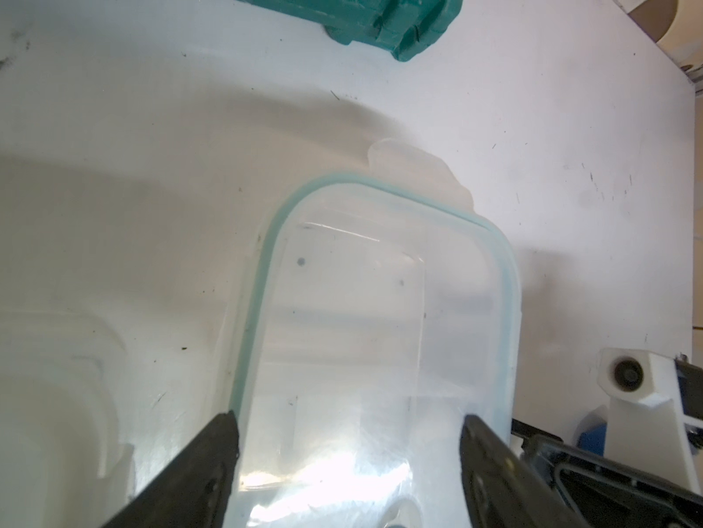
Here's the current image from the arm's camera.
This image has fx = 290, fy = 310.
Prompt: In the wrist image, what vertical offset does the teal case at [361, 23] have from the end effector's pointing axis?
Response: 13 cm up

